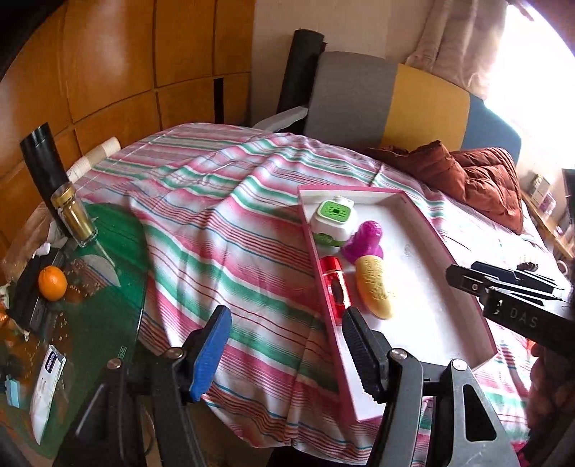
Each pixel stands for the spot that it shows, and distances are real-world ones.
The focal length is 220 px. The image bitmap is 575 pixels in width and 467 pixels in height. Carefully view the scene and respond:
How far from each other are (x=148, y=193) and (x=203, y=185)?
0.103 metres

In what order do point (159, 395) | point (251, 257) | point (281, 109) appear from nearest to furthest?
point (159, 395) → point (251, 257) → point (281, 109)

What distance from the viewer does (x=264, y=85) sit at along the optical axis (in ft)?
3.619

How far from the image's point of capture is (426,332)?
0.190m

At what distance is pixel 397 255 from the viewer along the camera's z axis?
263 mm

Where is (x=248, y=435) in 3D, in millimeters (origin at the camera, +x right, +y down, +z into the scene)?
(-35, 171, 149)

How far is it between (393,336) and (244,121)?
143.8 cm

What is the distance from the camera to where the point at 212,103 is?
92.7 centimetres

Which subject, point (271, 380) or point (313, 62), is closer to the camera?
point (271, 380)

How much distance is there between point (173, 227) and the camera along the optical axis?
28.4 centimetres

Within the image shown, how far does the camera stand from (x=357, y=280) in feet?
0.704

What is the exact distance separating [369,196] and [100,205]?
1.638 ft

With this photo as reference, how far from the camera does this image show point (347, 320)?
103mm

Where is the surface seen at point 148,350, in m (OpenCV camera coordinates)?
(-0.136, 0.099, 0.173)

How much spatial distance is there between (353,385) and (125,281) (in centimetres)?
27.0

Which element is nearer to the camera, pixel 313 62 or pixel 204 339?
pixel 204 339

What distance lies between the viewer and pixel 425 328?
0.193 meters

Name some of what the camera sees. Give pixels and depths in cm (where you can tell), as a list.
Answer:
- red cylinder (334,284): 20.4 cm
- tray (316,252)
- black tube (43,158)
- gold-lidded jar (74,216)
- green glass table (101,287)
